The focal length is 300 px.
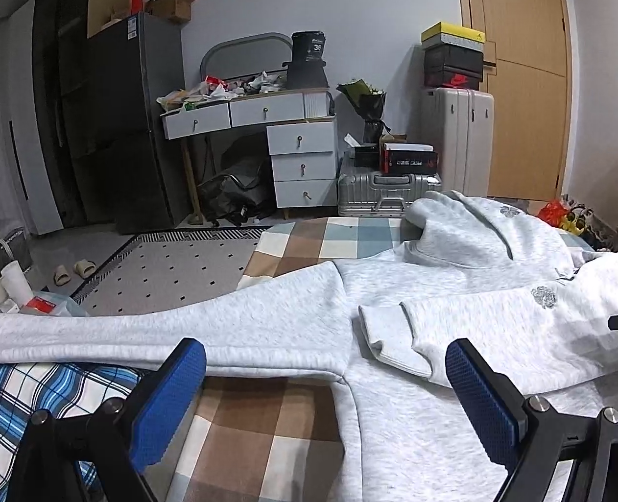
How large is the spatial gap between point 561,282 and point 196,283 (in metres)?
1.216

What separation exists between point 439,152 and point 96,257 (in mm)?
1995

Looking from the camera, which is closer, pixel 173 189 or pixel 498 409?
pixel 498 409

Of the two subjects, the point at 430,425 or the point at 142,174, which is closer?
the point at 430,425

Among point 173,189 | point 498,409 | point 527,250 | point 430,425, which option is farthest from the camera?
point 173,189

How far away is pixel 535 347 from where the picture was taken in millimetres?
263

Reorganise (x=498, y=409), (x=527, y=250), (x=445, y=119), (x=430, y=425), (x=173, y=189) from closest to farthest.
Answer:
(x=498, y=409), (x=430, y=425), (x=527, y=250), (x=445, y=119), (x=173, y=189)

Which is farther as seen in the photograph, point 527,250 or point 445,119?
point 445,119

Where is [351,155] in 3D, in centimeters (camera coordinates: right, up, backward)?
(20.8, 47.2, -142.6)

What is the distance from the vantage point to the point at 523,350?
26.4 cm

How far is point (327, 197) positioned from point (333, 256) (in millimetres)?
1078

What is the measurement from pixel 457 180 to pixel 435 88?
487 mm

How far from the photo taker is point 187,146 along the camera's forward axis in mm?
1575

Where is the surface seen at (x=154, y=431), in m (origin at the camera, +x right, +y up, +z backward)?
(-0.046, -0.052, -0.067)

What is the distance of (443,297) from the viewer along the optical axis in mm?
348

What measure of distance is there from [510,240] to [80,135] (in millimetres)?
2240

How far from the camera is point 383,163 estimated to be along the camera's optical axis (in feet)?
3.943

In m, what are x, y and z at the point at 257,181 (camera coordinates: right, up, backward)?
(-0.289, 0.387, -1.633)

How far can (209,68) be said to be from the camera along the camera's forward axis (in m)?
1.563

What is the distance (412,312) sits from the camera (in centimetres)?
32.7

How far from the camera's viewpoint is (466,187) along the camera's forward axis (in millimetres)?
1335

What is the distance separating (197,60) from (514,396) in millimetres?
2152

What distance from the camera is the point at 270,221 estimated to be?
166.2 centimetres
